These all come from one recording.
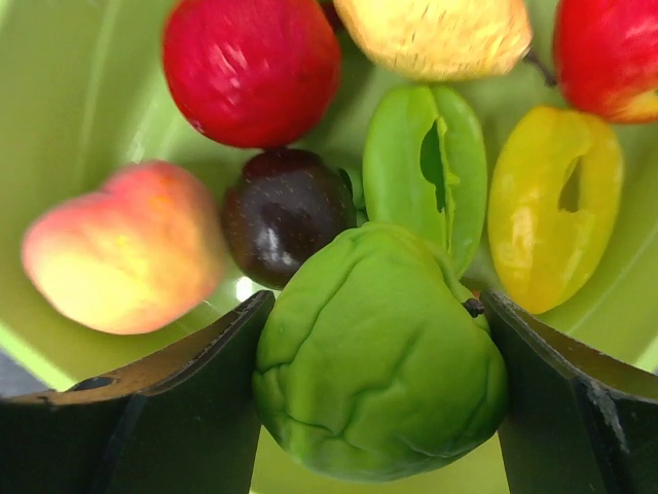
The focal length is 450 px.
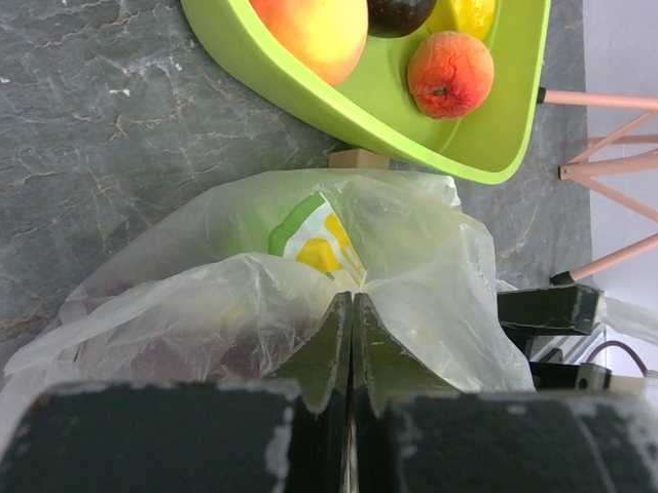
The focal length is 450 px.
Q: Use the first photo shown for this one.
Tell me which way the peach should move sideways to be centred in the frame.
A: right
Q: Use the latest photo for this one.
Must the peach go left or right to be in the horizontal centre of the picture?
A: left
